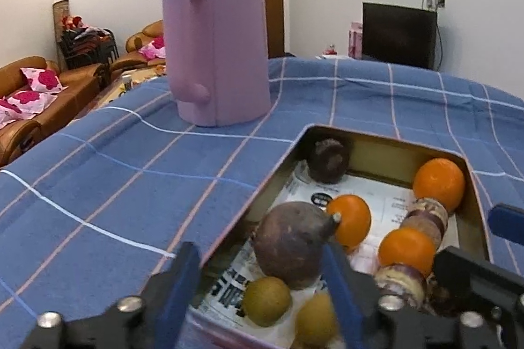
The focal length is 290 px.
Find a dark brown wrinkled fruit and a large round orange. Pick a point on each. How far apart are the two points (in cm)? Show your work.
Dark brown wrinkled fruit: at (290, 236), depth: about 14.7 cm
Large round orange: at (352, 230), depth: about 17.6 cm
Difference across the image: about 4.4 cm
Depth difference = 17.6 - 14.7 = 2.9 cm
Total distance = sqrt(difference across the image^2 + depth difference^2) = sqrt(4.4^2 + 2.9^2) = 5.3 cm
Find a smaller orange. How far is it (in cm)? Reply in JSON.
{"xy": [407, 245], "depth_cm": 15.0}
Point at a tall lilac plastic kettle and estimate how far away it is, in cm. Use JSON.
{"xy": [214, 6], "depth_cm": 29.0}
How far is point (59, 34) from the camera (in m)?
3.026
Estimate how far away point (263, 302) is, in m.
0.136
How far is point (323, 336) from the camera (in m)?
0.123
